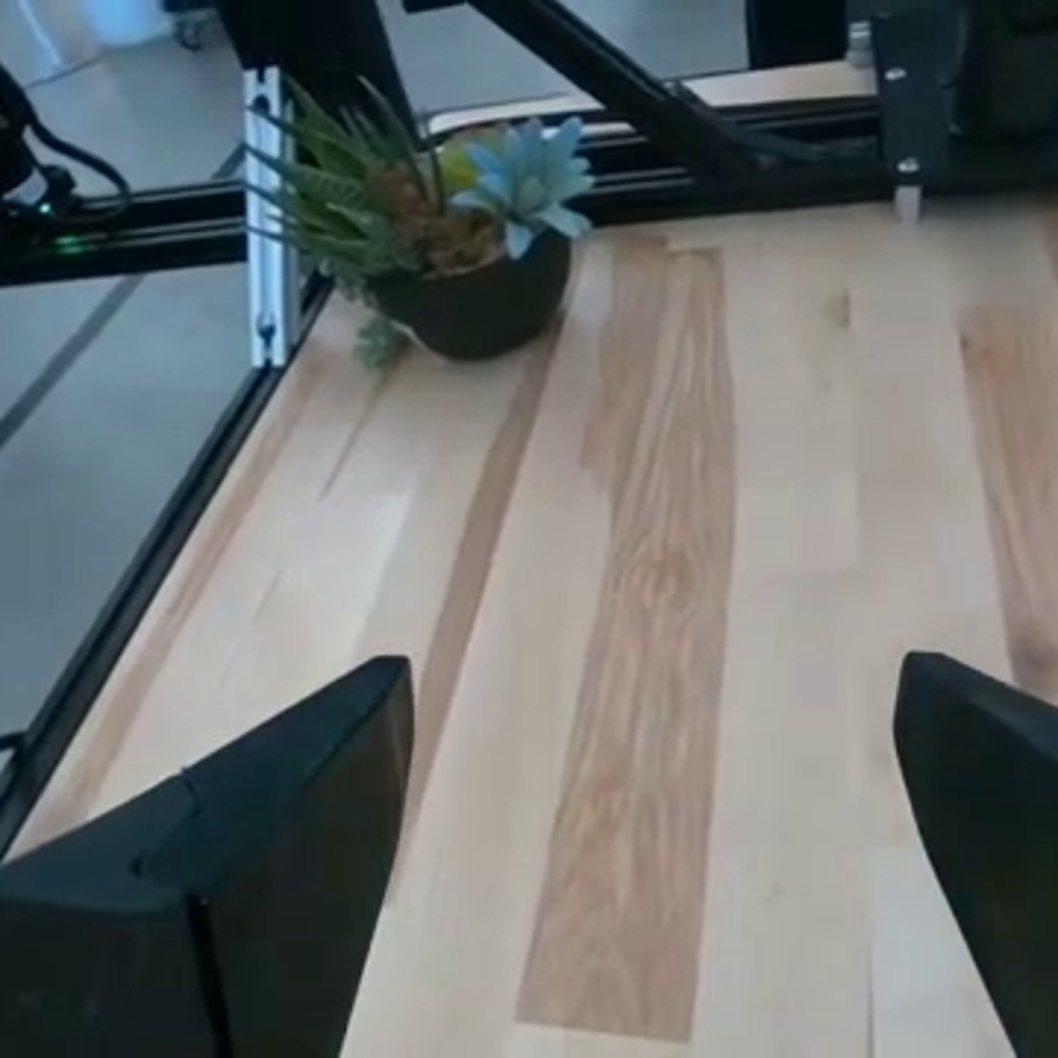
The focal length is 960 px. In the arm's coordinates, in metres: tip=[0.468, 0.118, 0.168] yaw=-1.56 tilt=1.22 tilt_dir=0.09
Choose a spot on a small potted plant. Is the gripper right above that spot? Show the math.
Small potted plant: pixel (436, 230)
Going straight down, the gripper lands: below the picture
Offset right in the picture ≈ -0.084 m
Offset up in the picture ≈ 0.312 m
Picture right, in the arm's axes = (cos(yaw), sin(yaw)) = (cos(-1.56), sin(-1.56)) = (0.011, -1.000)
Picture up, in the arm's axes = (-sin(yaw), cos(yaw)) = (1.000, 0.011)
Move = offset right × picture right + offset up × picture up = -0.084 × (0.011, -1.000) + 0.312 × (1.000, 0.011) = (0.311, 0.087) m
Goal = tip + move = (0.468, 0.118) + (0.311, 0.087) = (0.779, 0.205) m
Length of the move = √(0.311² + 0.087²) = 0.323 m
Lined up (within 0.02 m)? 0.323 ≥ 0.02, so no
